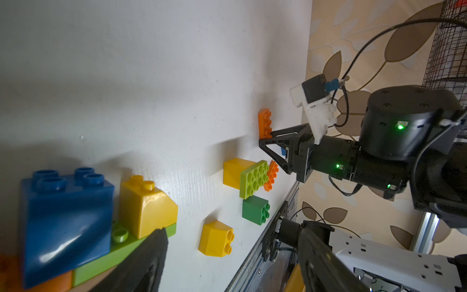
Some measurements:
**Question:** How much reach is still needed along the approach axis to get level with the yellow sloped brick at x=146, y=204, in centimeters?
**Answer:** 1.9 centimeters forward.

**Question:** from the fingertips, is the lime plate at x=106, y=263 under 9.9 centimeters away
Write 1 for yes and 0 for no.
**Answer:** 1

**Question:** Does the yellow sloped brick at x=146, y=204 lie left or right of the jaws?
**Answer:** Left, that's it.

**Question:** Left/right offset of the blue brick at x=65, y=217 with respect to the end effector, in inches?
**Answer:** For the blue brick at x=65, y=217: 3.1 inches left.

